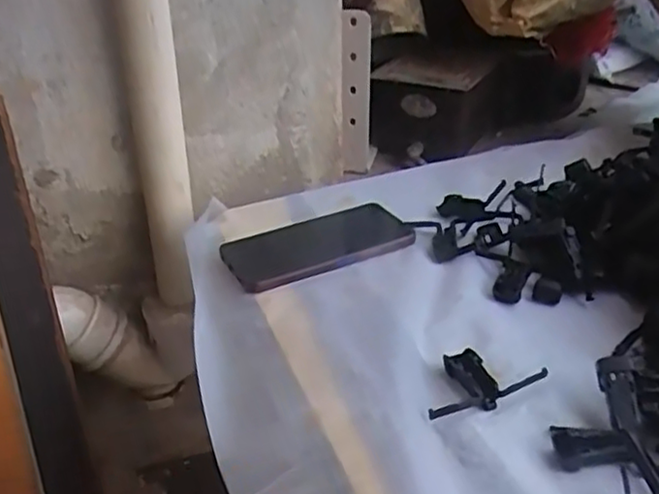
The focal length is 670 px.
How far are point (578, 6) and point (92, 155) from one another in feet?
1.878

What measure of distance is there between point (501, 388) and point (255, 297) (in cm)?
21.1

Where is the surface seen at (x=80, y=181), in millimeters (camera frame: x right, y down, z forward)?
(-266, -70, 719)

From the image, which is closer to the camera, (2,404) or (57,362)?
(2,404)

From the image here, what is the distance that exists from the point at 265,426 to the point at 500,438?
0.148 m

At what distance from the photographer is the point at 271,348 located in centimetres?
50.2

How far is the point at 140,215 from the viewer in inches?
29.44

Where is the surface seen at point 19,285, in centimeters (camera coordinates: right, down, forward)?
(-32.1, 4.0, 69.4)

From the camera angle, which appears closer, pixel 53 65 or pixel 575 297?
pixel 575 297

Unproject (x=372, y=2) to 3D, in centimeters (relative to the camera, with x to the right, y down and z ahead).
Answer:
(4.8, -27.4, 75.5)

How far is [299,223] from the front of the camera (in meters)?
0.633

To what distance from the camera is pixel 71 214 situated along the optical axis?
0.738m

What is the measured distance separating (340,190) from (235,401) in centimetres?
29.4

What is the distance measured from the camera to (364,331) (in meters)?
0.488

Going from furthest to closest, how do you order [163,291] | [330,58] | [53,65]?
[163,291] > [330,58] > [53,65]

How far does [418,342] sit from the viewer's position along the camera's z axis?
0.480 m

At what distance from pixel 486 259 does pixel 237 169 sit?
316mm

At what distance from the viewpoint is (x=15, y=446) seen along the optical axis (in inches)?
26.15

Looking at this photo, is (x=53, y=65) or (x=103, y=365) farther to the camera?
(x=103, y=365)

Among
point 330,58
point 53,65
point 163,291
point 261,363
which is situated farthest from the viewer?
point 163,291

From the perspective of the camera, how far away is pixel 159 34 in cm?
62.6

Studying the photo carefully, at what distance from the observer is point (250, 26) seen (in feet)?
2.184

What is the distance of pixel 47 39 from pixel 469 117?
514 mm
